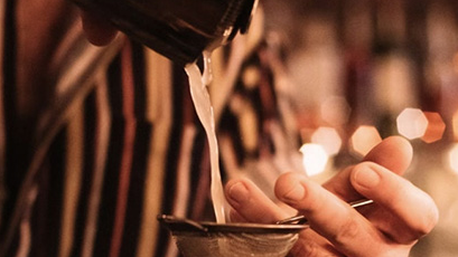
Between the surface at (94, 151) and the conical mesh strainer, the one that comes first in depth is the conical mesh strainer.
The depth at the surface at (86, 115) is 139.3 centimetres.
The vector from the surface at (395, 220) to the conical mesh strainer at (233, 251) has a length of 12.5 centimetres.
Looking through the camera, the surface at (395, 220) is about 107.5 centimetres away.
Measured point to point, the surface at (86, 115) and the surface at (263, 239) are 43.2 centimetres apart.
